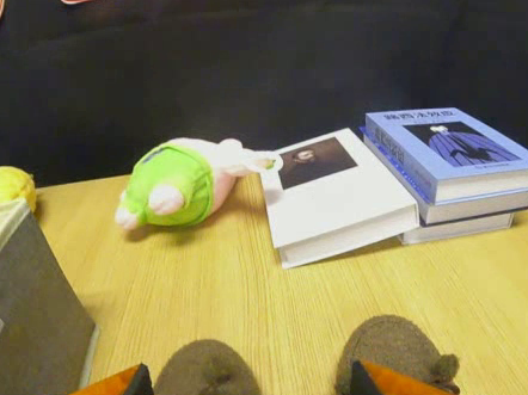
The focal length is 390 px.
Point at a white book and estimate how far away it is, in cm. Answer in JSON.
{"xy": [342, 207], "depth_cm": 42.5}
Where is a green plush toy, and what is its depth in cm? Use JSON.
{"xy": [177, 189], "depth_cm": 44.1}
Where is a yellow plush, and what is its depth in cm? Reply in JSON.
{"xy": [2, 185], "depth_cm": 51.3}
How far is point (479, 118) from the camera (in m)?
0.743
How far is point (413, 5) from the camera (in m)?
0.622
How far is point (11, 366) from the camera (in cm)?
20.2
